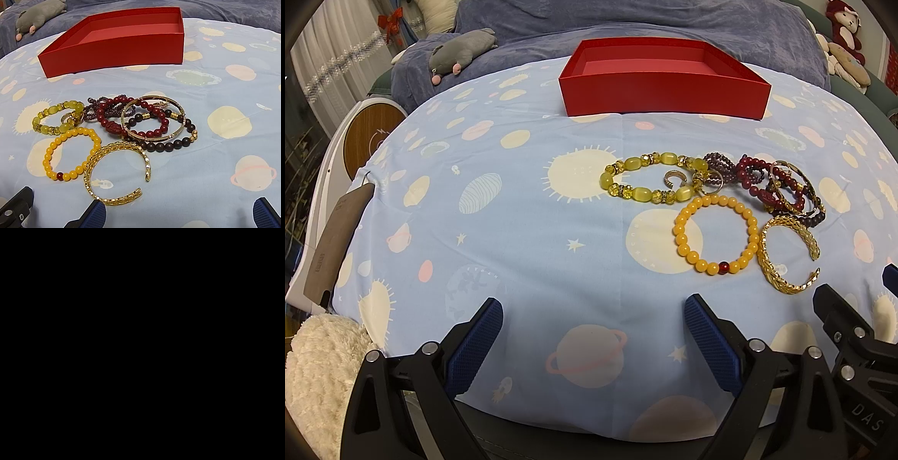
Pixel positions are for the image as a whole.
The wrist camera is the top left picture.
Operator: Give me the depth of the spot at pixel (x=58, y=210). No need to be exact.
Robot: 5 inches or so.
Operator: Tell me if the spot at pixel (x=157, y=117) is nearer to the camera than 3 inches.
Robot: nope
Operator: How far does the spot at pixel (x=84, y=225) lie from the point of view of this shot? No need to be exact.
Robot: It's about 3 inches away.
